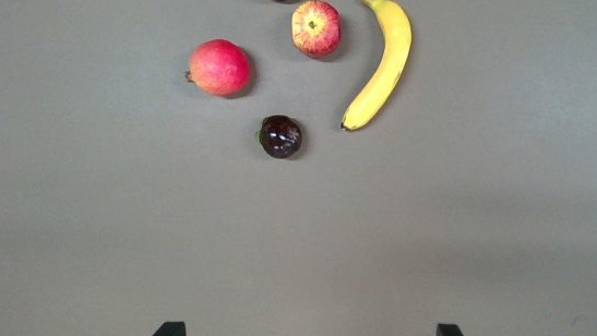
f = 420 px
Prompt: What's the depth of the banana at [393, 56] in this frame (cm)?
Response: The camera is separated from the banana at [393, 56] by 56.9 centimetres.

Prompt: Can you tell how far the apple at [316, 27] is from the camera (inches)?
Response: The apple at [316, 27] is at a depth of 21.5 inches.

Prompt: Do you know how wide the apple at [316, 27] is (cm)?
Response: Side to side, the width of the apple at [316, 27] is about 6.2 centimetres.

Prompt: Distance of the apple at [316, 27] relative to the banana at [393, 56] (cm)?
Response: The banana at [393, 56] and the apple at [316, 27] are 11.0 centimetres apart.

